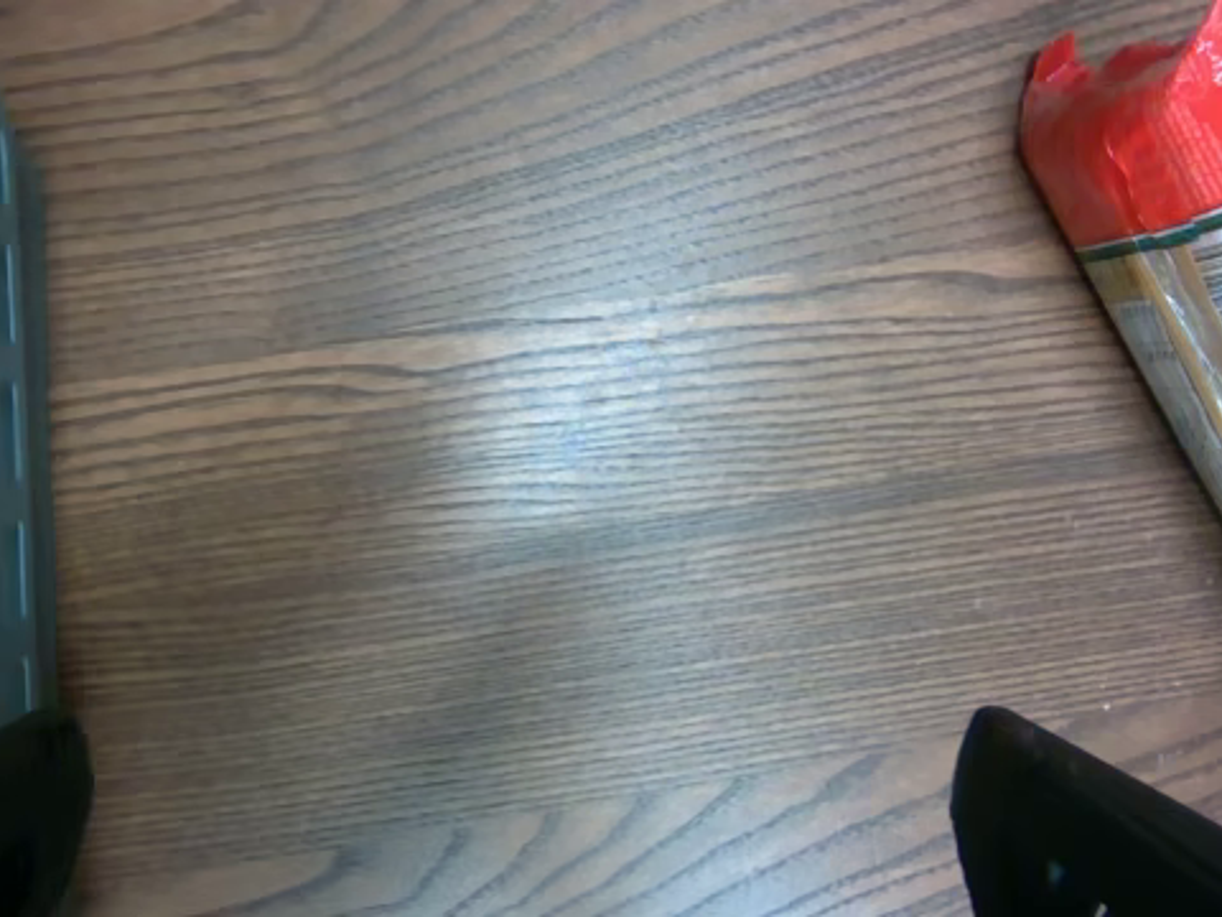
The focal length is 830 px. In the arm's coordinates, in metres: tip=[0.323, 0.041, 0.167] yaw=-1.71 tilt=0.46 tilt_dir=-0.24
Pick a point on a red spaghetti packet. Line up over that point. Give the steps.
Red spaghetti packet: pixel (1169, 131)
Spot straight below the gripper: (478, 567)
Offset right in the image ≈ 0.194 m
Offset up in the image ≈ 0.130 m
Image right, in the arm's axes = (cos(yaw), sin(yaw)) = (cos(-1.71), sin(-1.71)) = (-0.139, -0.990)
Image up, in the arm's axes = (-sin(yaw), cos(yaw)) = (0.990, -0.139)
Move = offset right · image right + offset up · image up = 0.194 · (-0.139, -0.990) + 0.130 · (0.990, -0.139) = (0.102, -0.210) m
Target = tip + move = (0.323, 0.041) + (0.102, -0.210) = (0.425, -0.169) m
Length of the move = √(0.102² + (-0.210)²) = 0.233 m
Lined up before moving (within 0.02 m)? 0.233 ≥ 0.02, so no
